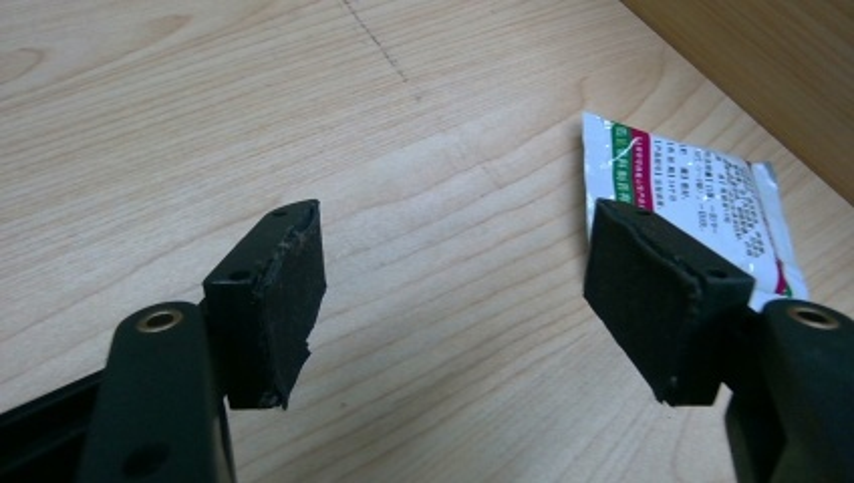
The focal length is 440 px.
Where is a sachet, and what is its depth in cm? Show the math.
Pixel: (695, 186)
Opposite edges: (586, 186), (793, 244)
Size in pixels = √((793 − 586)² + (244 − 186)²) = 215 px
Real size ≈ 7.6 cm
Depth = focal length × real size / size in pixels = 440 × 7.6 / 215 = 15.6 cm
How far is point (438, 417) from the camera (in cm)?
11.7
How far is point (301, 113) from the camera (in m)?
0.155
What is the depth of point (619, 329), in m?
0.091
